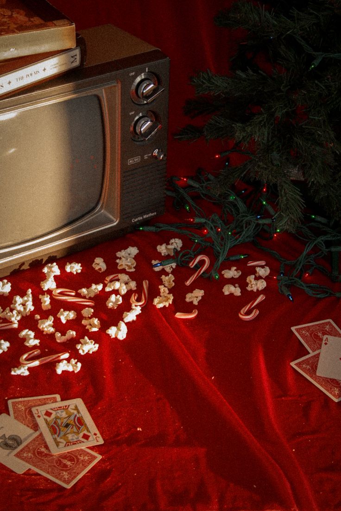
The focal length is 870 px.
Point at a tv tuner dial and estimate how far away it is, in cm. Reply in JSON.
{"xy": [146, 88], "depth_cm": 120.5}
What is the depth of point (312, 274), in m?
1.331
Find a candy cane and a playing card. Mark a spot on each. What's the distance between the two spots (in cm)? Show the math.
Candy cane: at (41, 359), depth ≈ 114.8 cm
Playing card: at (57, 463), depth ≈ 103.8 cm
Gap across the image ≈ 11.5 cm
Depth gap = 114.8 - 103.8 = 11.0 cm
Total distance = √(gap across the image² + depth gap²) = √(11.5² + 11.0²) = 15.9 cm
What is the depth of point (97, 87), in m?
1.161
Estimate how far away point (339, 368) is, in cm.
116.8
